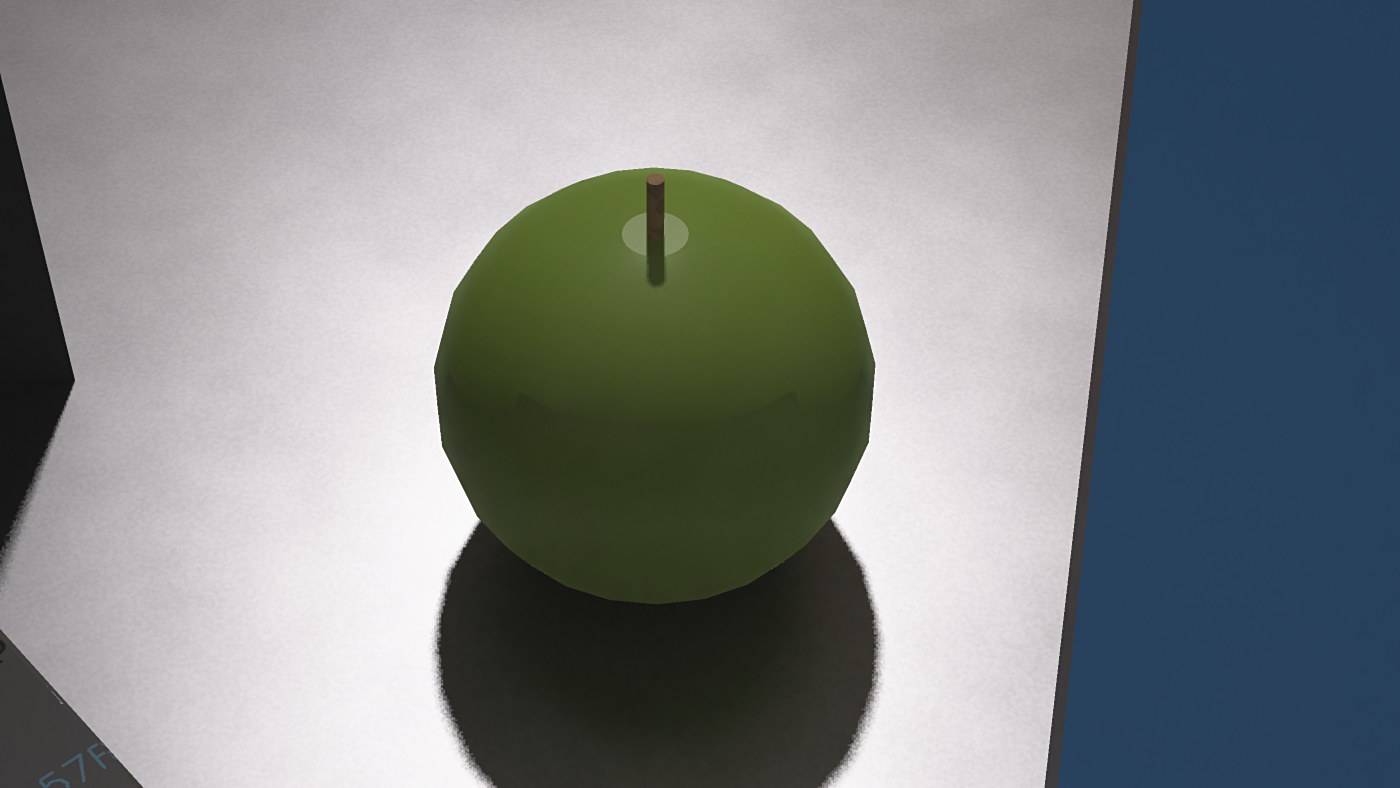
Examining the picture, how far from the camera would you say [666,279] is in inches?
13.20

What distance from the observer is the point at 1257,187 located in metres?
1.688

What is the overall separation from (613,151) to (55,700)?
0.650ft

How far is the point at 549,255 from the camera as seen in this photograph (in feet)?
1.119

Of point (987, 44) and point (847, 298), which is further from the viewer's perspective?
point (987, 44)

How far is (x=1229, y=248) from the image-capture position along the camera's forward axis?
64.70 inches

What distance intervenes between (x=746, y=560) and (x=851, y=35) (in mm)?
159

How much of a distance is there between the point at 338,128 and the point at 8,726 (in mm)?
199

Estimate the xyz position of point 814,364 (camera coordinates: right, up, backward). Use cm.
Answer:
(1.6, 0.4, -33.9)

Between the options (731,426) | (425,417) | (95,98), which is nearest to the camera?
(731,426)

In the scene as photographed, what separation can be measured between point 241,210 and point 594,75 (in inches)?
2.92

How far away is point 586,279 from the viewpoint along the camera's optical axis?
336 mm

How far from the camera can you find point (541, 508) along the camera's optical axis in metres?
0.339

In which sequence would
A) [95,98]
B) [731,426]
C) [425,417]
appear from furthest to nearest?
[95,98], [425,417], [731,426]

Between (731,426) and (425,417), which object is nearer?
(731,426)

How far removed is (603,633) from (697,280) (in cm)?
6.3

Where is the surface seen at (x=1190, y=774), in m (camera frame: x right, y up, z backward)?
(0.272, -0.211, -1.339)

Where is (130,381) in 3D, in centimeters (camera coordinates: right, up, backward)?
(-9.5, 0.2, -40.4)

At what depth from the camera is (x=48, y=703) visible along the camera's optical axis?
0.903 ft

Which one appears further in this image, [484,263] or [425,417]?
[425,417]

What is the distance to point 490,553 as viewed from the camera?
37.9 centimetres

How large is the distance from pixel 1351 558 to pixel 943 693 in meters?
1.148

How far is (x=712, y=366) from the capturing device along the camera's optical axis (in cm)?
33.1
